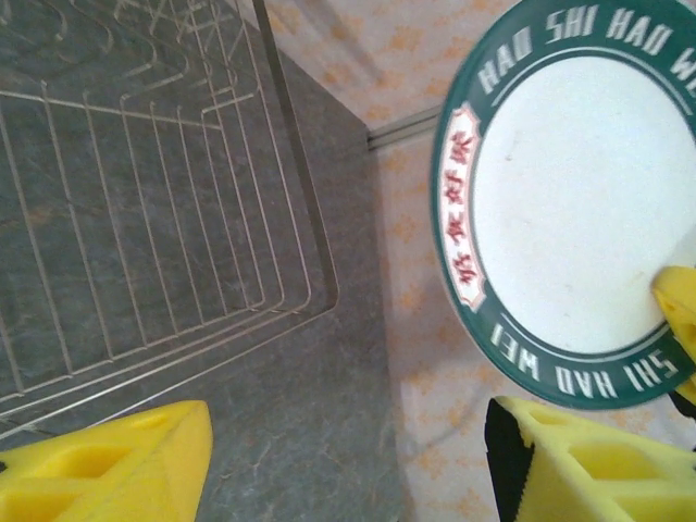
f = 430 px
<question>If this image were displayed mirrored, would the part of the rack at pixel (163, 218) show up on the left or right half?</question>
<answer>right</answer>
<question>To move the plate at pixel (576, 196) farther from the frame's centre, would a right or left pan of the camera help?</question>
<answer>left</answer>
